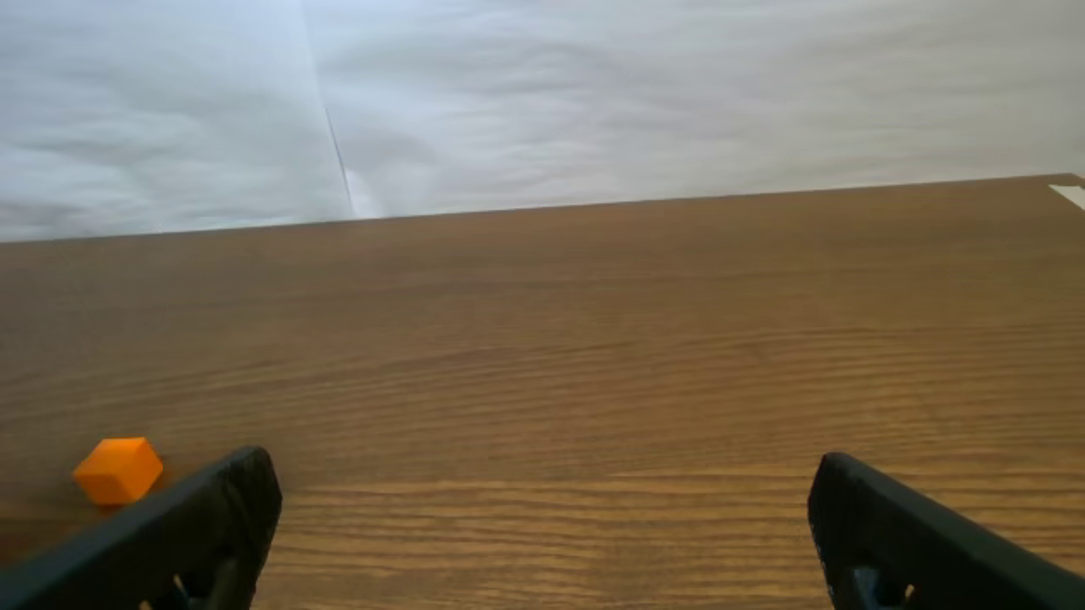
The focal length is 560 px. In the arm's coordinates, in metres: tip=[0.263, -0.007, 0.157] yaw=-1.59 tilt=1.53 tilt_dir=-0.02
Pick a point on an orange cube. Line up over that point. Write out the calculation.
Orange cube: pixel (117, 470)
Going straight down, the gripper lands: below the image
Offset right in the image ≈ -0.250 m
Offset up in the image ≈ 0.145 m
Image right, in the arm's axes = (cos(yaw), sin(yaw)) = (cos(-1.59), sin(-1.59)) = (-0.019, -1.000)
Image up, in the arm's axes = (-sin(yaw), cos(yaw)) = (1.000, -0.019)
Move = offset right * image right + offset up * image up = -0.250 * (-0.019, -1.000) + 0.145 * (1.000, -0.019) = (0.150, 0.247) m
New position = tip + move = (0.263, -0.007) + (0.150, 0.247) = (0.413, 0.240) m
Distance to move = sqrt(0.150^2 + 0.247^2) = 0.289 m
Lined up before moving (within 0.02 m)? 0.289 >= 0.02, so no
